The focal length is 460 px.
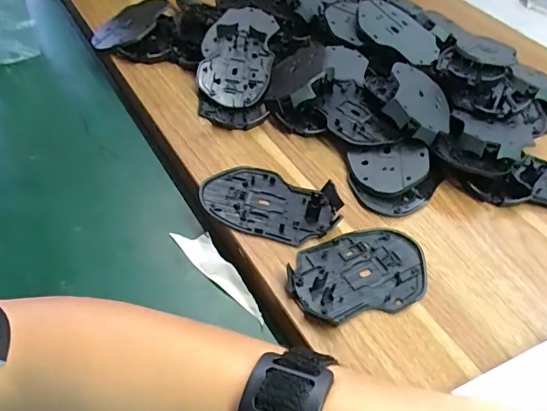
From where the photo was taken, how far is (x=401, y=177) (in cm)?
42.3

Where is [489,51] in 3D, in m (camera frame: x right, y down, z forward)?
(0.278, -0.198, 0.594)

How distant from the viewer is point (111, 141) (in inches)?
17.87

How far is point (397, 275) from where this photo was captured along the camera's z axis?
1.174ft

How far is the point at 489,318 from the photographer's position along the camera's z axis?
34.6cm

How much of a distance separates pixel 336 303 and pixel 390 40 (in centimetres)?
36.0

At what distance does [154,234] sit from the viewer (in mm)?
392

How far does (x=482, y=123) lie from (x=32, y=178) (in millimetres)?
444

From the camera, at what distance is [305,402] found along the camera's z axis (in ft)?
0.64

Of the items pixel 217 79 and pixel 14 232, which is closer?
pixel 14 232

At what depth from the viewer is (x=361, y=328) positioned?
0.33 m

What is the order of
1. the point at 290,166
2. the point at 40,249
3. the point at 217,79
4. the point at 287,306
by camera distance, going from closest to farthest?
the point at 287,306 → the point at 40,249 → the point at 290,166 → the point at 217,79

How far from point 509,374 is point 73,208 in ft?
1.17

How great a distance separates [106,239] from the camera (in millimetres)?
388

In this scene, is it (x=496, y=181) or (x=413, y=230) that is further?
(x=496, y=181)

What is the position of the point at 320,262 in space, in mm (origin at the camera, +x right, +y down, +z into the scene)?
(36, 44, 359)

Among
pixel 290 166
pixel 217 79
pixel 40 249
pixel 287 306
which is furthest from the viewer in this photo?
pixel 217 79

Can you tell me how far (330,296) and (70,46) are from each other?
0.41 metres

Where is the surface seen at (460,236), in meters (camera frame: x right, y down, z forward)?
(0.163, 0.027, 0.403)

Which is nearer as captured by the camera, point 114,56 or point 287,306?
point 287,306

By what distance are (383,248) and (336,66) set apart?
22.6 cm

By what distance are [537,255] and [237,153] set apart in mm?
281

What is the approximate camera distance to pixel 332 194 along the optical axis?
1.314 ft
